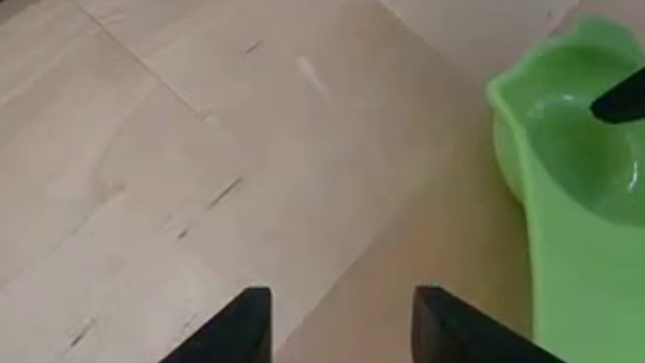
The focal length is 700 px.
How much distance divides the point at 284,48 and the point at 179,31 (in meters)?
0.03

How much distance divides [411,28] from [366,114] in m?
0.04

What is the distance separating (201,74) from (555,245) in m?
0.09

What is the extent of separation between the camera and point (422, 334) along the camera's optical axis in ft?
0.33

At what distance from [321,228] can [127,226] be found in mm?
43

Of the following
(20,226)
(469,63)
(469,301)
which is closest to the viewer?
(20,226)

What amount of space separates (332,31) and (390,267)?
6.6 cm

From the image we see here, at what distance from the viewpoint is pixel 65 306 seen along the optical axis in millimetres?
130

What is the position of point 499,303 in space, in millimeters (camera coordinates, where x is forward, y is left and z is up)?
(165, -41, -29)

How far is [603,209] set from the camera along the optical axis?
0.547 feet

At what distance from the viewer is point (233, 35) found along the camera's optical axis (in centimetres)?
17.3

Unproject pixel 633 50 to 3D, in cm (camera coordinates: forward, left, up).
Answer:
(18.6, -8.0, 3.4)

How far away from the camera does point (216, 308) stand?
0.14 m

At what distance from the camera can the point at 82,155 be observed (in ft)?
0.48

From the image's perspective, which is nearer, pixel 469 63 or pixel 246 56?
pixel 246 56

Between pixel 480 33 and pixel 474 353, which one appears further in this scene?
pixel 480 33

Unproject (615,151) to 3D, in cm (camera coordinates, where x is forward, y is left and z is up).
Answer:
(18.6, -7.6, 0.8)

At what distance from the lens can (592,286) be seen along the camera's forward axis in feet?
0.50

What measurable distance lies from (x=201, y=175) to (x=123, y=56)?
35 mm

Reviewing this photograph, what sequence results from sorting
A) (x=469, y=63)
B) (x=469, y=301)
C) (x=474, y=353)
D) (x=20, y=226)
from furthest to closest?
(x=469, y=63)
(x=469, y=301)
(x=20, y=226)
(x=474, y=353)

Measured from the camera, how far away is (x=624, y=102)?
167 millimetres

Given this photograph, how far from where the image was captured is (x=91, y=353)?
0.418ft
